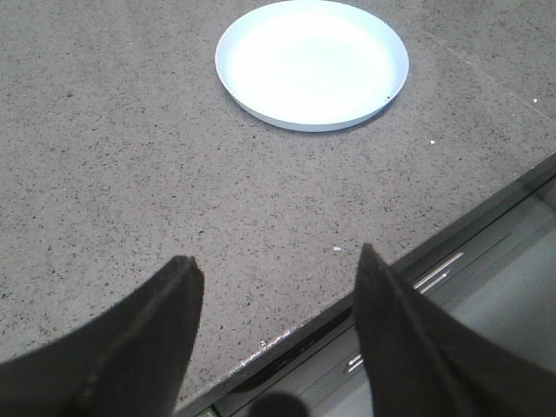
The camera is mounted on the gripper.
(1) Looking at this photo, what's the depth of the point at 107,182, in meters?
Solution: Approximately 0.346 m.
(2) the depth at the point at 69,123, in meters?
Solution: About 0.383 m from the camera.
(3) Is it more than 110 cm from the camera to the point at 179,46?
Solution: No
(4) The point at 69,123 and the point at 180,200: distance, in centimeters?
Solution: Estimated: 13.6 cm.
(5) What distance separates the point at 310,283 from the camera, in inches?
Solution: Roughly 11.6 in.
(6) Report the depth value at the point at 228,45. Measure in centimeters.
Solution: I'd estimate 42.4 cm.
